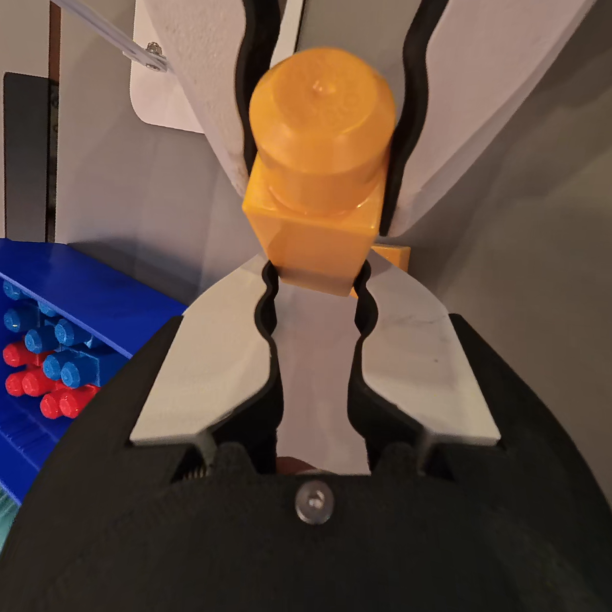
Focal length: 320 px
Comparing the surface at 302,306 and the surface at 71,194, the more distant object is the surface at 71,194.
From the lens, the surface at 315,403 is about 0.272 metres away.
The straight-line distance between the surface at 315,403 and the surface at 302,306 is 0.081 metres.
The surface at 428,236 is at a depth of 0.203 metres.
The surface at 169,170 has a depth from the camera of 0.290 metres.
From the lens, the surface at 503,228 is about 0.183 metres away.
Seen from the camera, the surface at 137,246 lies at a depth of 0.331 metres.
